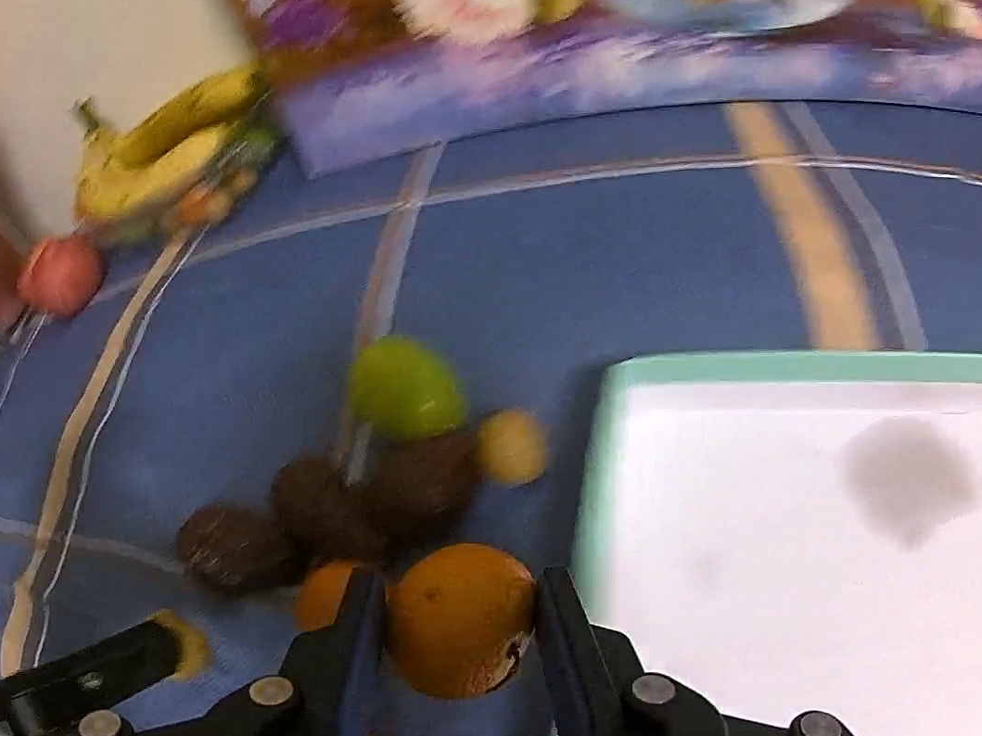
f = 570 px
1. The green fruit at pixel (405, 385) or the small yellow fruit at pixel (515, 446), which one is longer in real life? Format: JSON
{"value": "green fruit"}
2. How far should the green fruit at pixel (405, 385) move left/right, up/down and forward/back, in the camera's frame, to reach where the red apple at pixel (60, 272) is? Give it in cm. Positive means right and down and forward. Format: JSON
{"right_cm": -32.6, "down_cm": -12.4, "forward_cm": 18.8}
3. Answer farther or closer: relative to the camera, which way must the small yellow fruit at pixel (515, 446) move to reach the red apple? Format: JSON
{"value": "farther"}
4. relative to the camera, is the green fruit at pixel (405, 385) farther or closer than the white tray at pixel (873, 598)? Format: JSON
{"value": "farther"}
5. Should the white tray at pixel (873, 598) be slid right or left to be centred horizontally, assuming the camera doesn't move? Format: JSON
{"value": "left"}
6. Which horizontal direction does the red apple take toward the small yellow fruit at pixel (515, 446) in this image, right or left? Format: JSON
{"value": "right"}
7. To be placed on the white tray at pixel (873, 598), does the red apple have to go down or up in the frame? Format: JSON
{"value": "down"}
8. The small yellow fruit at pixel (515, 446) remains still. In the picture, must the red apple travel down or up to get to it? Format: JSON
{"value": "down"}
